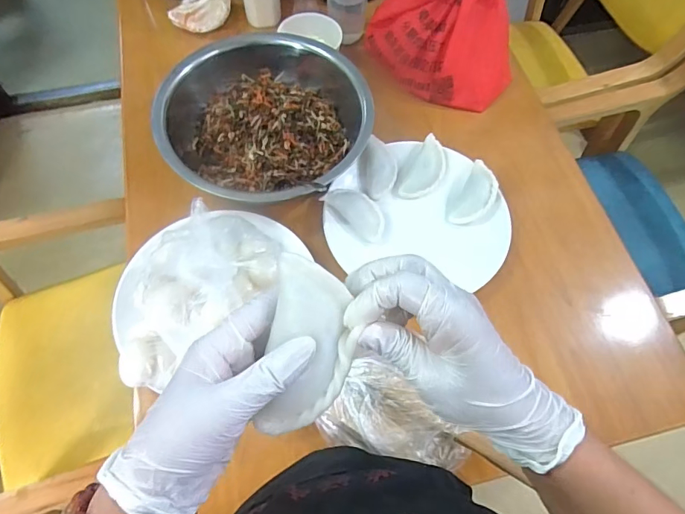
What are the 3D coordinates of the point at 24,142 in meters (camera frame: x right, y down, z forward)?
(-1.193, -0.429, 1.694)

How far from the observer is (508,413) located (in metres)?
0.258

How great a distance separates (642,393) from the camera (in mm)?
632

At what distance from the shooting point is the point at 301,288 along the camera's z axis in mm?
277

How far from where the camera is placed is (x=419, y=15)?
0.801 m

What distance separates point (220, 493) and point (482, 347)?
45.3 centimetres

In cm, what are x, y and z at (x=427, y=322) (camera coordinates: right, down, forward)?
(5.0, 3.8, 26.2)

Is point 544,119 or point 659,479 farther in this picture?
point 659,479

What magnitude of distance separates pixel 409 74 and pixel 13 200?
1.551 meters

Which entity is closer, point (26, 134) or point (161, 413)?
point (161, 413)

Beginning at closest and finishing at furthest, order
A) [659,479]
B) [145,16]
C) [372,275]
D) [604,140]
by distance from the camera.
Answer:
1. [372,275]
2. [145,16]
3. [604,140]
4. [659,479]

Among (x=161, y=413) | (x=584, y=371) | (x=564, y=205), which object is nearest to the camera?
(x=161, y=413)

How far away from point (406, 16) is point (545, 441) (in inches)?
30.39

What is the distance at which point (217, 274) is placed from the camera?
57.2 cm

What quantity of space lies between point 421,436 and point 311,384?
32.1cm

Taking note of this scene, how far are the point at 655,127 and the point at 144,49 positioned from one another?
1.701m

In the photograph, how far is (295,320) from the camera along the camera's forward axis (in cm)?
27.5

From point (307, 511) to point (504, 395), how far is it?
6.56 inches

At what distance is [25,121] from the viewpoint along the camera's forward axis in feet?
5.629

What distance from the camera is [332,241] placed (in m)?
0.703

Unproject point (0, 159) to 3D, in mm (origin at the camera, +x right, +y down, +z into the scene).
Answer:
(-1247, -354, 1644)

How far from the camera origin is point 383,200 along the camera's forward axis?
74.9cm
